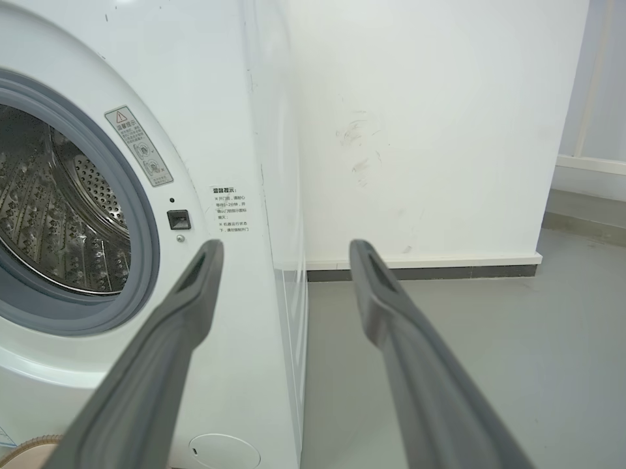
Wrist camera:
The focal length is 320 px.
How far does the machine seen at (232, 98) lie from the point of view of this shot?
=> Roughly 26.5 cm from the viewpoint.
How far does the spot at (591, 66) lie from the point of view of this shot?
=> Roughly 120.5 cm from the viewpoint.
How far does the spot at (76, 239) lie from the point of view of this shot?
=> Roughly 70.8 cm from the viewpoint.
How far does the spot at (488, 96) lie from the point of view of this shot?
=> Roughly 83.0 cm from the viewpoint.
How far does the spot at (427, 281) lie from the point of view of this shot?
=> Roughly 105.3 cm from the viewpoint.
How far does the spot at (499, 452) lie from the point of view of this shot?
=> Roughly 5.9 cm from the viewpoint.
